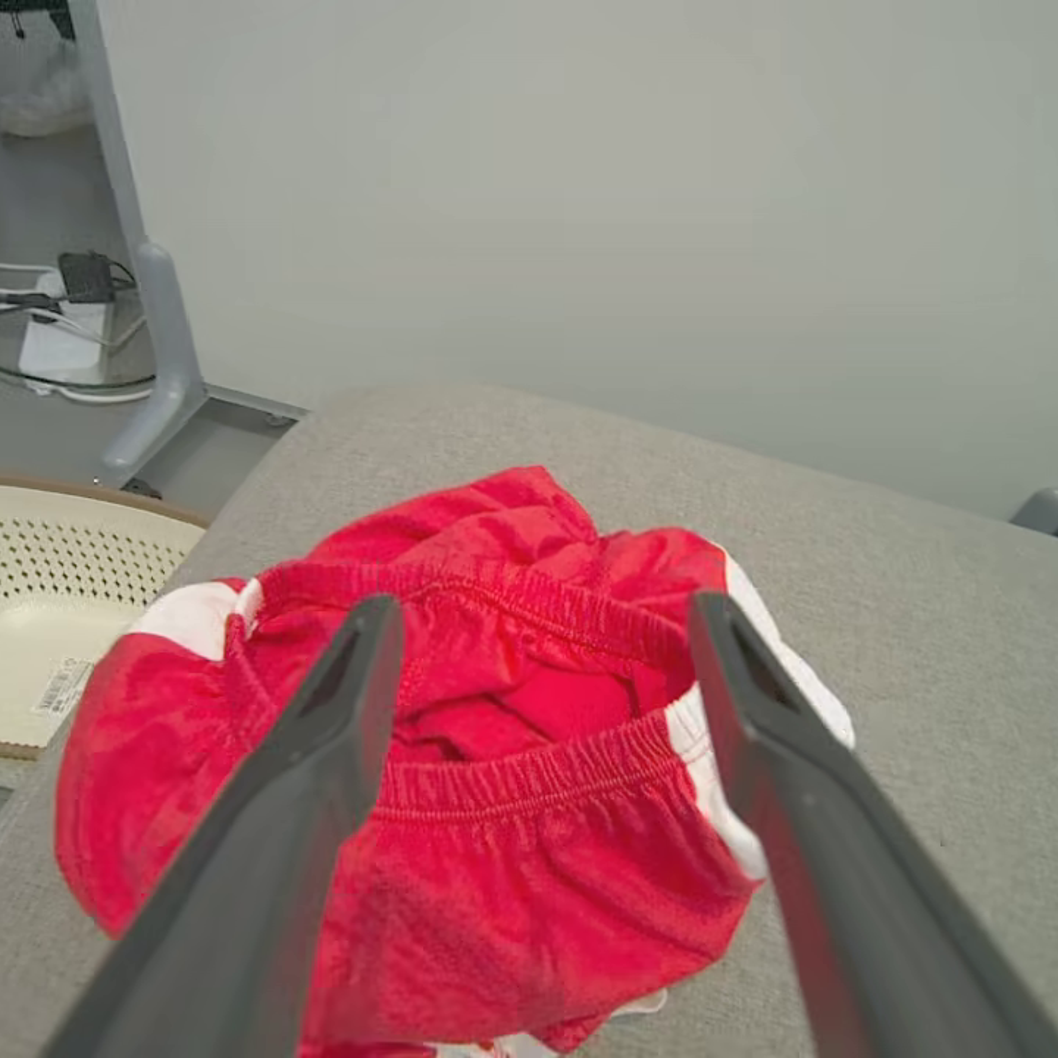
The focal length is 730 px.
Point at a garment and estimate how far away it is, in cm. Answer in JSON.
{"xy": [547, 869], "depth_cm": 19.2}
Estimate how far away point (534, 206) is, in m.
0.616
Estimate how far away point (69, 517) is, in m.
0.653
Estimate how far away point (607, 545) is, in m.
0.282
